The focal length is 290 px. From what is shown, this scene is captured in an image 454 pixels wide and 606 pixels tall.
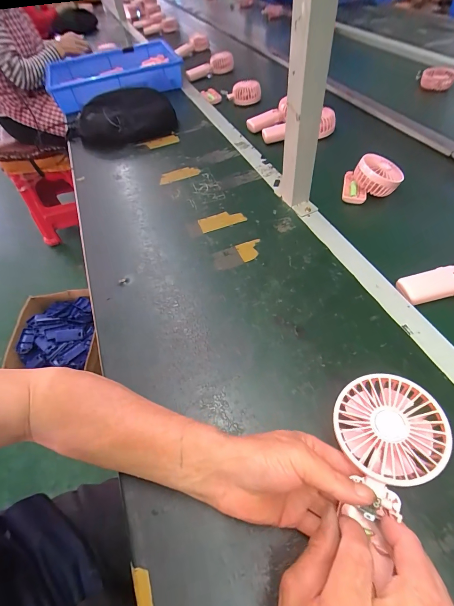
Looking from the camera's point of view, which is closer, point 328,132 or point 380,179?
point 380,179

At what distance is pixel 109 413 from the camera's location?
293 millimetres

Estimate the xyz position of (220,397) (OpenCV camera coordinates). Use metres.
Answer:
(-0.009, 0.117, 0.364)

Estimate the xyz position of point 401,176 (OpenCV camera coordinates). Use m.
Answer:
(0.338, -0.244, 0.566)

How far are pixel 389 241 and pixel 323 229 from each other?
0.38 meters

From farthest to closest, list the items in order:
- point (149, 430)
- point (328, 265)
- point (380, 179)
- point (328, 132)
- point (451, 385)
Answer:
point (328, 132) > point (380, 179) > point (328, 265) > point (451, 385) > point (149, 430)

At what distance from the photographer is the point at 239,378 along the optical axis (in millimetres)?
375

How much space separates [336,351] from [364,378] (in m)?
0.11

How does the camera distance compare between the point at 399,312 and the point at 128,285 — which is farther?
the point at 128,285

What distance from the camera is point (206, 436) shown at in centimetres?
26.7

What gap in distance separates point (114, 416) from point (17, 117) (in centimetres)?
147.4

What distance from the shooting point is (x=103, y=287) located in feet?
1.56

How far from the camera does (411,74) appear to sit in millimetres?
932

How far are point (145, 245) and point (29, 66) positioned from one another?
1.09m

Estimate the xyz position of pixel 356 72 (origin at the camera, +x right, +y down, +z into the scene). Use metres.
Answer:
(0.406, -0.720, 0.914)

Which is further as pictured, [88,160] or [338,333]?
[88,160]

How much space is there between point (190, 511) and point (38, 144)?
5.014 ft

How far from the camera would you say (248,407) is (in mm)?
353

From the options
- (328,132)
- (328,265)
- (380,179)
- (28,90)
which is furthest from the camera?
(28,90)

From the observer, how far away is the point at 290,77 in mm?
433

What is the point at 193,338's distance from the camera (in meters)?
0.41

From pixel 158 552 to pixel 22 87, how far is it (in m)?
1.55

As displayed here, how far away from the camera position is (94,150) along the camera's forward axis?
2.804ft
